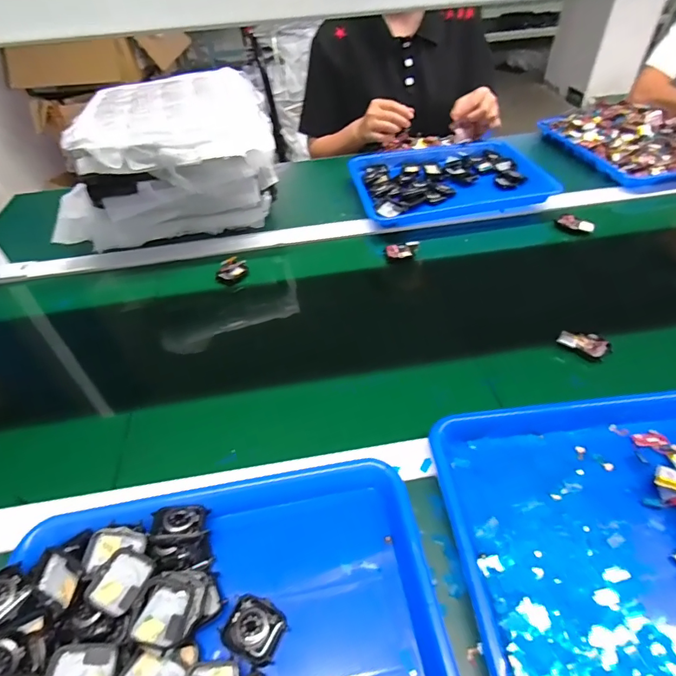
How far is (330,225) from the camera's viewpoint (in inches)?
28.67

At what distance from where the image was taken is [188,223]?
0.71 metres

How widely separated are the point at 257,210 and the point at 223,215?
0.187ft

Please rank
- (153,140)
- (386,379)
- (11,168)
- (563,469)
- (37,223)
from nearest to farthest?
(563,469) < (153,140) < (386,379) < (37,223) < (11,168)

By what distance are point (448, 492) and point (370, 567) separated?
3.60 inches

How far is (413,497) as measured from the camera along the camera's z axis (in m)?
0.41

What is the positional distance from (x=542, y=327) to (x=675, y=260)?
404 mm

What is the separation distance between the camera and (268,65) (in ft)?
4.60

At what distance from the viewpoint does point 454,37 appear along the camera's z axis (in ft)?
2.96

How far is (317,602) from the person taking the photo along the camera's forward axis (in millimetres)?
355

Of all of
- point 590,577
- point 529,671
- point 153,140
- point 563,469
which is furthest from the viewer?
point 153,140

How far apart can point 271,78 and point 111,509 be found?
56.66 inches

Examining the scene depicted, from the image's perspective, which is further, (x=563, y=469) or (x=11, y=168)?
(x=11, y=168)

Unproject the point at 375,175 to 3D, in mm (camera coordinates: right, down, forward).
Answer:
(70, -300, 793)

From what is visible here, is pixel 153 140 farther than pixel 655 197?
No

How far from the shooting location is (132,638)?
0.30 metres

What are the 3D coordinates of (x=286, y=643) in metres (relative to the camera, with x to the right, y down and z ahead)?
(-0.040, 0.233, 0.335)

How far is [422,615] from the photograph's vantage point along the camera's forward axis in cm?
32.6

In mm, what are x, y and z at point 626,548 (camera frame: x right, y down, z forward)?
(241, 176, 364)

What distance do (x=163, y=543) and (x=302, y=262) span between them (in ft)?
2.01

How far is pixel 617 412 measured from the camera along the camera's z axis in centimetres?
44.8

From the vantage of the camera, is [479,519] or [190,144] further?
[190,144]

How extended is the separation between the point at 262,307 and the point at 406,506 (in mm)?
537
